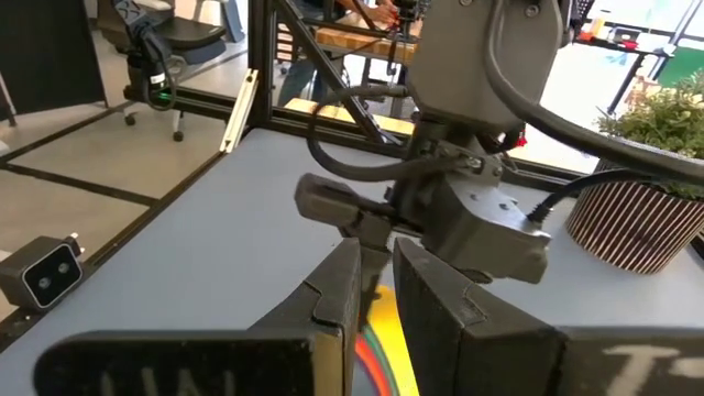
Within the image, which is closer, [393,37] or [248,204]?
[248,204]

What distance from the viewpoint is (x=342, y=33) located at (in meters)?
1.512

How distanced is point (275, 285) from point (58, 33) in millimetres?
2719

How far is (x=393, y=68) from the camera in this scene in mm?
1457

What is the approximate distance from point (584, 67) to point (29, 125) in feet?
13.577

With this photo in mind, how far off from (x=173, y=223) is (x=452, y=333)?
415 millimetres

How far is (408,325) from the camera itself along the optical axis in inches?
3.67

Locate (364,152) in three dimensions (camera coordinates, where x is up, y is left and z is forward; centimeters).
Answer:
(7.7, -2.3, 62.7)

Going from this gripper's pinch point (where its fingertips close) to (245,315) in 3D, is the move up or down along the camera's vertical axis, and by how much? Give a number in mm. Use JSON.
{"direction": "down", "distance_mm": 88}

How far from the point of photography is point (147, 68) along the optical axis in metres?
0.647

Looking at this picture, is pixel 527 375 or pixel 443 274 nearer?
pixel 527 375

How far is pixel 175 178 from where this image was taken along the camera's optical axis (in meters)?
1.949

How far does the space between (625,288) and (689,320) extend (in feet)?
0.194

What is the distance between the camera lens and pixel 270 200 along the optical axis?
47.5 centimetres

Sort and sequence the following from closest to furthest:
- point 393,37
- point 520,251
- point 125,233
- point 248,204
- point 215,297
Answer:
point 520,251
point 215,297
point 125,233
point 248,204
point 393,37

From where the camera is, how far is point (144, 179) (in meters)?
1.907

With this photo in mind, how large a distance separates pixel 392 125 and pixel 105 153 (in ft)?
6.700

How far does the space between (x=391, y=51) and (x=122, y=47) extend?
102.6 cm

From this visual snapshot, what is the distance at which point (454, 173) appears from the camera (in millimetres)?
203

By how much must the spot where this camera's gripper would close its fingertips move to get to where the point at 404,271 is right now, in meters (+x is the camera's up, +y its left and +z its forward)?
(0.000, -0.003, -0.017)

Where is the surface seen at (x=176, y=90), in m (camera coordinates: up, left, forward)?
(0.208, 0.342, 0.704)

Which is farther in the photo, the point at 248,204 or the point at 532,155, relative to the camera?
the point at 532,155

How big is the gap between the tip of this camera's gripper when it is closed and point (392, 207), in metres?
0.114

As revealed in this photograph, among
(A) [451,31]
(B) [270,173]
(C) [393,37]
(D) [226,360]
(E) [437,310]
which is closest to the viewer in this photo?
(D) [226,360]

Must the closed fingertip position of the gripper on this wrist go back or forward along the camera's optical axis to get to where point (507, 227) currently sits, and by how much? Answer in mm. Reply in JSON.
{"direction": "forward", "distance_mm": 64}

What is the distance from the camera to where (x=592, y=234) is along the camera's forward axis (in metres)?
0.453

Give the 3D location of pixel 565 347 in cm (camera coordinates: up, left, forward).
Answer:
(-1.6, -2.2, 3.7)
